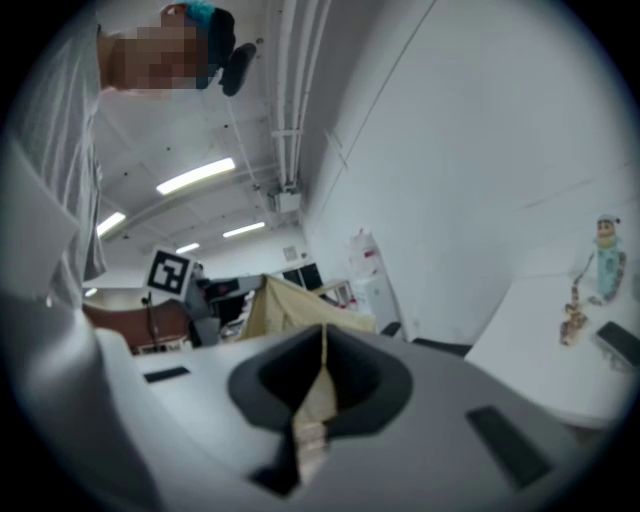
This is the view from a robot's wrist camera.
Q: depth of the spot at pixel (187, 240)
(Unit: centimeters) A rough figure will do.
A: Approx. 386 cm.
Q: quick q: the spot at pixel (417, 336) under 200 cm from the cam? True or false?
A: True.
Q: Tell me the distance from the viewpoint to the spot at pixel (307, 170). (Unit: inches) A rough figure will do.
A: Approx. 117 in.
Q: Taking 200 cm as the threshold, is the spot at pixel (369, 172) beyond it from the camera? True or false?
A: False.
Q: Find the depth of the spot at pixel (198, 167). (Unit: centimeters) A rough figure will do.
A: Approx. 153 cm.
